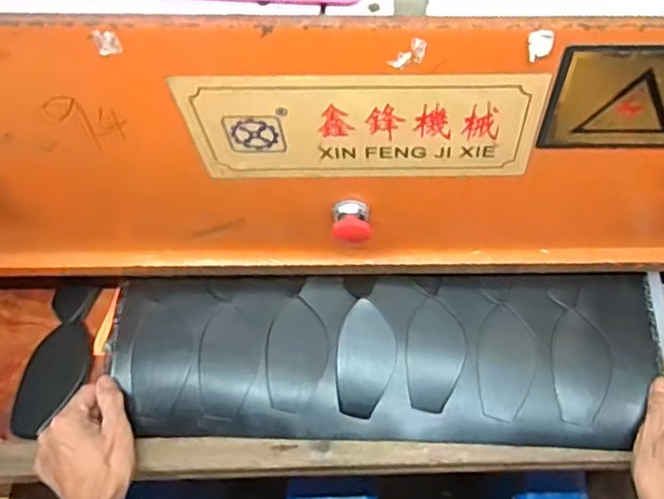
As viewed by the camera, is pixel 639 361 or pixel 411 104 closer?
pixel 411 104

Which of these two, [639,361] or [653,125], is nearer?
[653,125]

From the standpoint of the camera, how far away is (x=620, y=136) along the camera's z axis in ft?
1.55

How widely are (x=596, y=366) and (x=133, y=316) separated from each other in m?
0.49

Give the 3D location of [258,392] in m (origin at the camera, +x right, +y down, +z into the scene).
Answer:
(-0.072, 0.147, 0.655)

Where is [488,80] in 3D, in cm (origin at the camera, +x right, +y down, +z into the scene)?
(11.2, -12.0, 43.5)

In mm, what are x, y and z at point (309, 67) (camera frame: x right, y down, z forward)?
(-14, -125, 437)

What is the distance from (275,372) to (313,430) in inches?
2.79

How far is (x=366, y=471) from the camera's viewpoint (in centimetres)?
63.4

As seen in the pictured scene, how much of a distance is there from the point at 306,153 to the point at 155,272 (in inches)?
10.01

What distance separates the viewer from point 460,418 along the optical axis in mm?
623

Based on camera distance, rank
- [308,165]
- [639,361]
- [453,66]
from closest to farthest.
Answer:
[453,66] → [308,165] → [639,361]

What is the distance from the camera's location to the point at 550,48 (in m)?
0.40

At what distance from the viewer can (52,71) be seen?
1.517ft

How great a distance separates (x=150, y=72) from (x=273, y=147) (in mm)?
107

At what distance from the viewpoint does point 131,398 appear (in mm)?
669

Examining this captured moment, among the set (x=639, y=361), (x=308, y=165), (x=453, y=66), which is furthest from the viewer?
(x=639, y=361)

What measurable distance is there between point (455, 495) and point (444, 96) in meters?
1.29

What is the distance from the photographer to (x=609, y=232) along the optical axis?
2.095 ft

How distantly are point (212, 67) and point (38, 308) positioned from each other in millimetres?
456

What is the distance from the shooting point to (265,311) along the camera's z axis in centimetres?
68.2

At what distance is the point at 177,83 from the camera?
463mm

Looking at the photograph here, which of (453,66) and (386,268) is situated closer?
(453,66)
